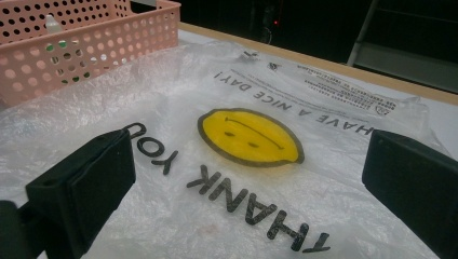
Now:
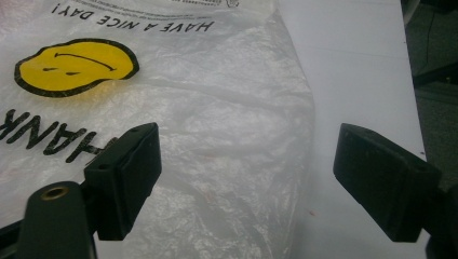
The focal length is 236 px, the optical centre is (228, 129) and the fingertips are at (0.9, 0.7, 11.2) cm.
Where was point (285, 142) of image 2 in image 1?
out of view
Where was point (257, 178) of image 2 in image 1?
out of view
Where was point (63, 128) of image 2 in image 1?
[253, 199]
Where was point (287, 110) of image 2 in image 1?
out of view
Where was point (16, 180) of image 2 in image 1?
[225, 242]
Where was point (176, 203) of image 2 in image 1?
out of view
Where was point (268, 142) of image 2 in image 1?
out of view
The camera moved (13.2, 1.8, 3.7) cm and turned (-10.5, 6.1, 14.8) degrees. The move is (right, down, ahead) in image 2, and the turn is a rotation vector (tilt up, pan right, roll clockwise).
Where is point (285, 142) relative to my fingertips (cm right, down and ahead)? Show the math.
Same point in image 1: out of view, so can't triangulate
Estimated depth: about 15.1 cm
Right of the camera = (x - centre x) * depth / focal length = (285 - 228) * 15.1 / 236 = 3.6 cm
Down from the camera = (y - centre y) * depth / focal length = (142 - 129) * 15.1 / 236 = 0.8 cm
From the fingertips = (right, down, depth) - fingertips = (3.6, 0.8, 15.1) - (0.9, 0.7, 11.2) = (2.7, 0.1, 3.9) cm
Between the fingers? no
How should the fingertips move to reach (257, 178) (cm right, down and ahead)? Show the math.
Same point in image 1: out of view, so can't triangulate
Estimated depth: about 13.8 cm
Right of the camera = (x - centre x) * depth / focal length = (257 - 228) * 13.8 / 236 = 1.7 cm
Down from the camera = (y - centre y) * depth / focal length = (178 - 129) * 13.8 / 236 = 2.9 cm
From the fingertips = (right, down, depth) - fingertips = (1.7, 2.9, 13.8) - (0.9, 0.7, 11.2) = (0.8, 2.2, 2.6) cm
Between the fingers? no
